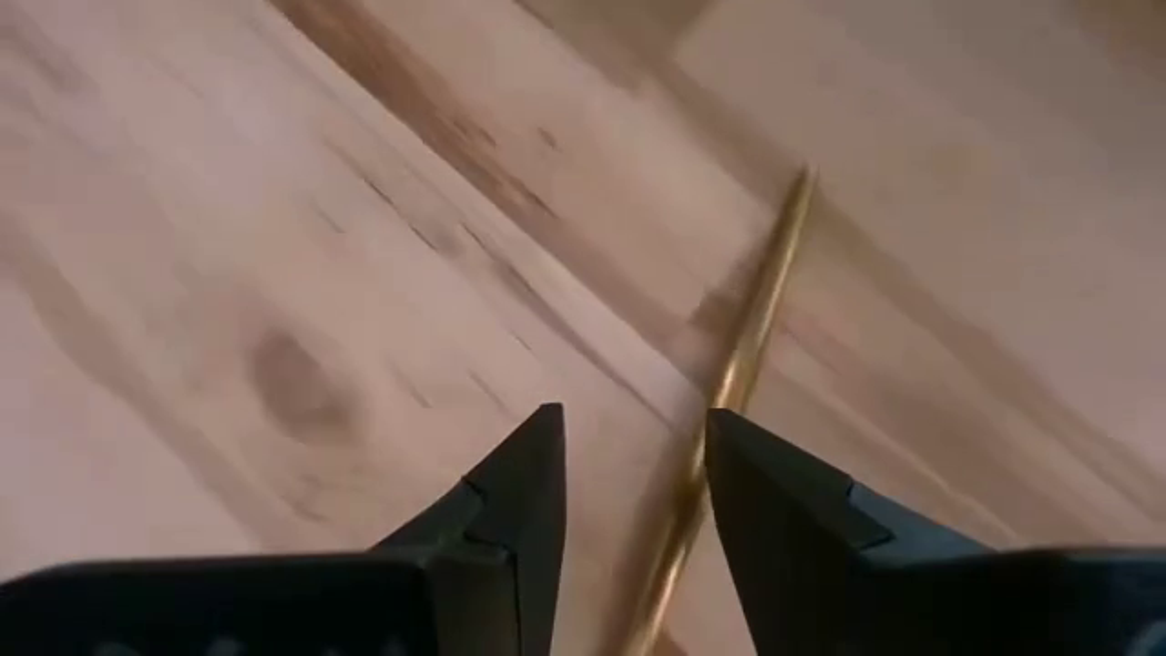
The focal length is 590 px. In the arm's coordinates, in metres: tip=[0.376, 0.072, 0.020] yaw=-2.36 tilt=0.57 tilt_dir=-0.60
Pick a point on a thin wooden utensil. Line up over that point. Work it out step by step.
Thin wooden utensil: at (738, 367)
Where the gripper would land: (655, 430)
Offset right in the image ~ 0.019 m
Offset up in the image ~ 0.015 m
Image right, in the arm's axes = (cos(yaw), sin(yaw)) = (cos(-2.36), sin(-2.36)) = (-0.710, -0.704)
Image up, in the arm's axes = (-sin(yaw), cos(yaw)) = (0.704, -0.710)
Move = offset right * image right + offset up * image up = 0.019 * (-0.710, -0.704) + 0.015 * (0.704, -0.710) = (-0.003, -0.024) m
Target = tip + move = (0.376, 0.072) + (-0.003, -0.024) = (0.373, 0.048) m
Distance to move = sqrt((-0.003)**2 + (-0.024)**2) = 0.024 m
Already lined up (within 0.02 m)? 0.024 >= 0.02, so no
